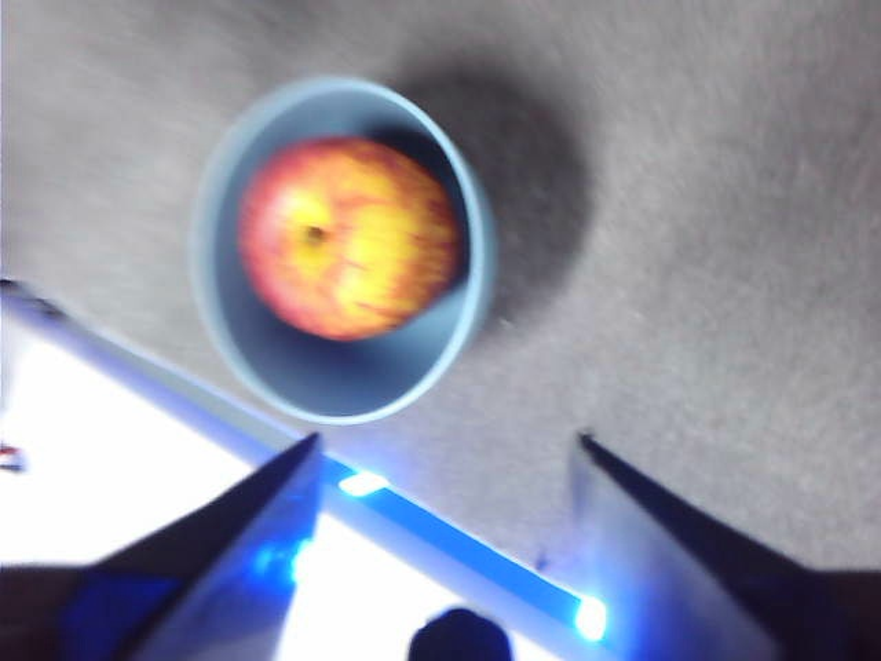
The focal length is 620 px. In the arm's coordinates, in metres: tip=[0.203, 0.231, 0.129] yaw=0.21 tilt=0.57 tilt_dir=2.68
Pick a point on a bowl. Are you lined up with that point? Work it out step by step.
Bowl: pixel (276, 358)
Spot straight below the gripper: (584, 389)
Error right in the picture ≈ -0.111 m
Error up in the picture ≈ 0.009 m
Picture right, in the arm's axes = (cos(yaw), sin(yaw)) = (cos(0.21), sin(0.21)) = (0.978, 0.208)
Picture up, in the arm's axes = (-sin(yaw), cos(yaw)) = (-0.208, 0.978)
Move = error right × picture right + error up × picture up = -0.111 × (0.978, 0.208) + 0.009 × (-0.208, 0.978) = (-0.110, -0.014) m
Target = tip + move = (0.203, 0.231) + (-0.110, -0.014) = (0.093, 0.217) m
Distance to move = √((-0.110)² + (-0.014)²) = 0.111 m
Lined up (within 0.02 m)? 0.111 ≥ 0.02, so no
